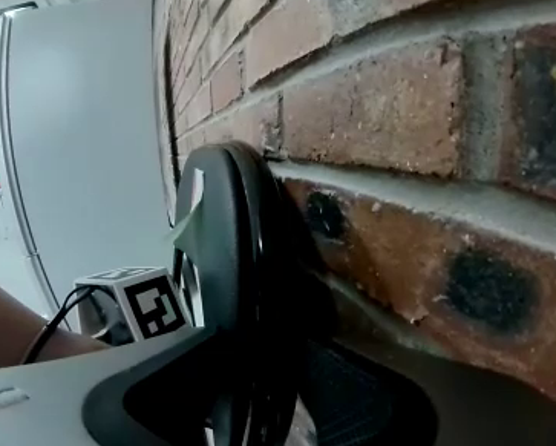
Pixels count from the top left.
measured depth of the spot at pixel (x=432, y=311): 3.3 inches.
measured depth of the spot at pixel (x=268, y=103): 6.5 inches.
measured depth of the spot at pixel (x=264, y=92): 6.6 inches.
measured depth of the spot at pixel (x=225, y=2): 7.4 inches.
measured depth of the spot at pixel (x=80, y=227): 24.0 inches.
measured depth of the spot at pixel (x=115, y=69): 21.1 inches.
